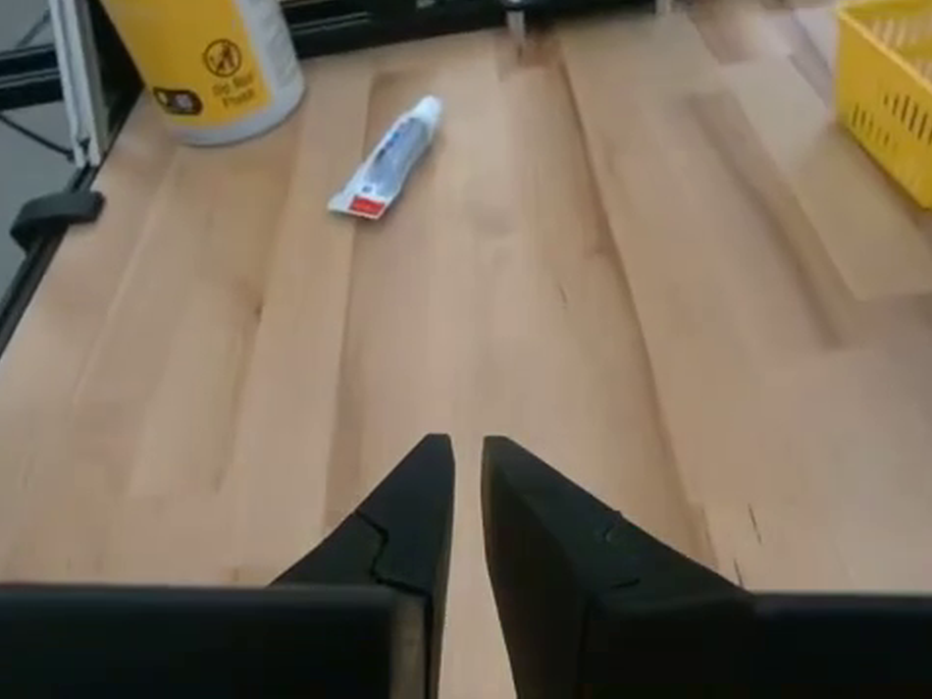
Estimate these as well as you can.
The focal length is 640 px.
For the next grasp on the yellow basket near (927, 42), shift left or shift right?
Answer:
Right.
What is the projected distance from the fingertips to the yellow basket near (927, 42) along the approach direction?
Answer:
276 millimeters.
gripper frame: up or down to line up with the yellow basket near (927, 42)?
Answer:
Up.
